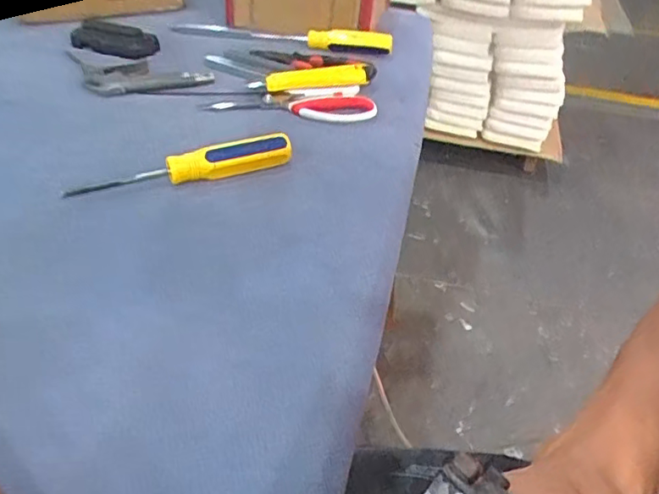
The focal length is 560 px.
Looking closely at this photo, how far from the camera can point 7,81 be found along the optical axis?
62.3 centimetres

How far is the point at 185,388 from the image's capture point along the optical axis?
1.080 ft

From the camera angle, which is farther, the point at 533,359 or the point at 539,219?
the point at 539,219

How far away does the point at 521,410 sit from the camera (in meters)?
1.235

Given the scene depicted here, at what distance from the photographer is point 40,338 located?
1.157 feet

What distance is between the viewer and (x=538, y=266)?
1671mm

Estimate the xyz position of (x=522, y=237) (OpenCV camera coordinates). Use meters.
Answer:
(0.608, -0.031, 1.757)

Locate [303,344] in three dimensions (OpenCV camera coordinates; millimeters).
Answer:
(-17, 64, 363)

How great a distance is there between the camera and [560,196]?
6.430 feet

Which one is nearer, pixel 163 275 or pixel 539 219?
pixel 163 275

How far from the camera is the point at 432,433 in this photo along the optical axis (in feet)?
3.792

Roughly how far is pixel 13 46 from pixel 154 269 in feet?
1.541

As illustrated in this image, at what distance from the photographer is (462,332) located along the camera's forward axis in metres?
1.381

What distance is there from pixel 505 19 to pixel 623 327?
2.944ft

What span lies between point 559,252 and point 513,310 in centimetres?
39.0

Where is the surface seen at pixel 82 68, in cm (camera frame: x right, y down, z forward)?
(-29.2, -21.2, 65.9)

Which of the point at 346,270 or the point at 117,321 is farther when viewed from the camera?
the point at 346,270

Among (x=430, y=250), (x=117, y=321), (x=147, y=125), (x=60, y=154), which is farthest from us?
(x=430, y=250)

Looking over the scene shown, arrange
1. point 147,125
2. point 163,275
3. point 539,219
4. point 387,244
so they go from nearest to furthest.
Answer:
1. point 163,275
2. point 387,244
3. point 147,125
4. point 539,219

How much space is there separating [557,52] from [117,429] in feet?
5.602

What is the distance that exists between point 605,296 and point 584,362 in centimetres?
32.7

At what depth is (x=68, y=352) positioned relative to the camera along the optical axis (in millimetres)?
347

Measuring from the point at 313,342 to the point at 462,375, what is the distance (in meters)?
0.987
